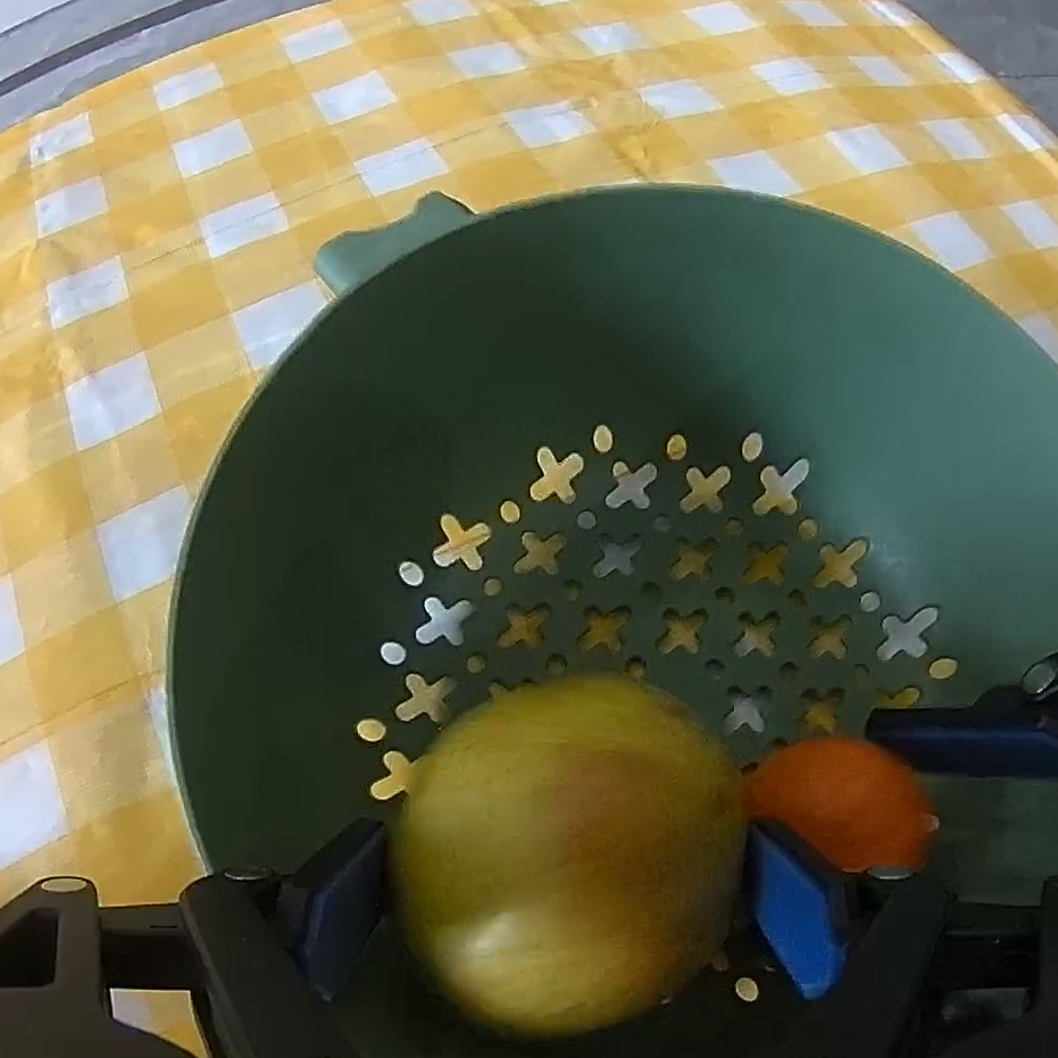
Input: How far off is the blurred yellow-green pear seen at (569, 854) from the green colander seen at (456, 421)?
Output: My estimate is 11.9 centimeters.
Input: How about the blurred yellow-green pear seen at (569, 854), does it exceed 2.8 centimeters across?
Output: Yes
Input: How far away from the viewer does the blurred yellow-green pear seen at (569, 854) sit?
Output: I'd say 11.5 centimeters.
